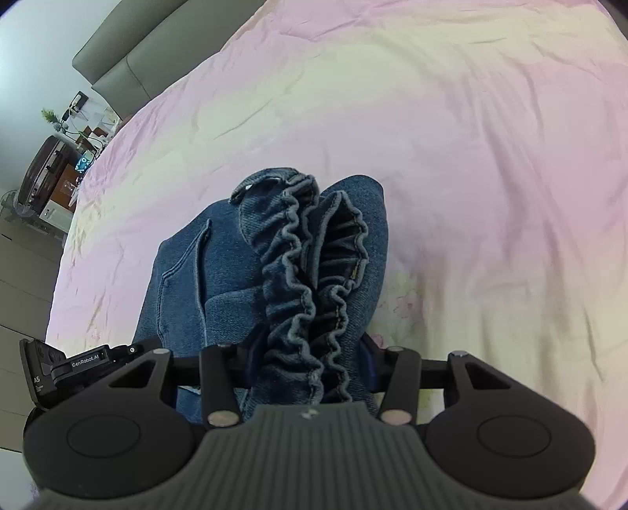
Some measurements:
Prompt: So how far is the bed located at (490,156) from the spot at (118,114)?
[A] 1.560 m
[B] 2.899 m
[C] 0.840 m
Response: A

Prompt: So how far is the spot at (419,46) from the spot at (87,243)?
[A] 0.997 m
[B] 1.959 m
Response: A

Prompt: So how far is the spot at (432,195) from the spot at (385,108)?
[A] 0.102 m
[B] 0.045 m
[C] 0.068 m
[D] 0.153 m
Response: D

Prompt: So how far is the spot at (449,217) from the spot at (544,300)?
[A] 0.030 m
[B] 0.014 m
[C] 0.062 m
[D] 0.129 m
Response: D

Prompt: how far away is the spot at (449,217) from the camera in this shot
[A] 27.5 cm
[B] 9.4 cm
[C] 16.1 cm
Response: A

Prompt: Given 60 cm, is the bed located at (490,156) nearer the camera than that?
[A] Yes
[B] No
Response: A

